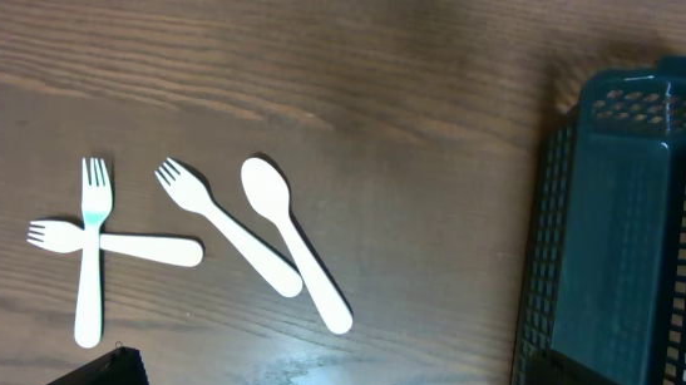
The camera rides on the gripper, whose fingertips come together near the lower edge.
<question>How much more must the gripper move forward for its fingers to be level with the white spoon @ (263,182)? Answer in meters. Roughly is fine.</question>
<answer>About 0.25 m.</answer>
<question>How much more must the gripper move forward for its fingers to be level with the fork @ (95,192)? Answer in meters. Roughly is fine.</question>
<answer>About 0.26 m.</answer>
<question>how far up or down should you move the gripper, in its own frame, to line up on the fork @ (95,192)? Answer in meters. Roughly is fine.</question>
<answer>It's 0.06 m down.</answer>
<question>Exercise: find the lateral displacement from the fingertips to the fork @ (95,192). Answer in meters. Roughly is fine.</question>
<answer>My estimate is 0.20 m to the left.</answer>
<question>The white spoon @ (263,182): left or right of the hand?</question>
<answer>Going by the photo, left.</answer>
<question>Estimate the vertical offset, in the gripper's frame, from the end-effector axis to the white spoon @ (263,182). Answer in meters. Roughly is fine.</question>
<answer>Move 0.04 m down.</answer>
